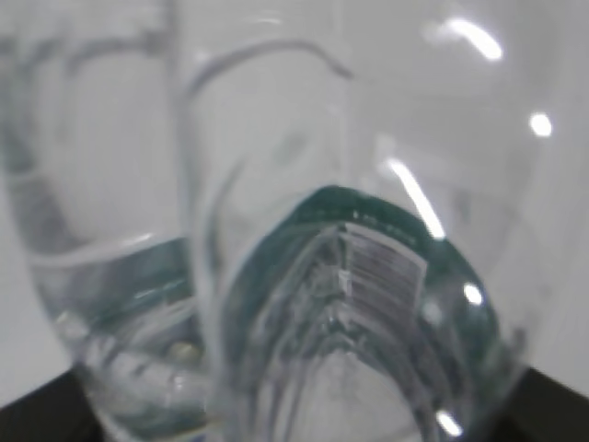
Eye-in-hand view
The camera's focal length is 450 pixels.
distance from camera to the spot at (12, 312) = 28 centimetres
the spot at (33, 345) observed depth = 30 centimetres
measured depth of the spot at (2, 258) = 27 centimetres
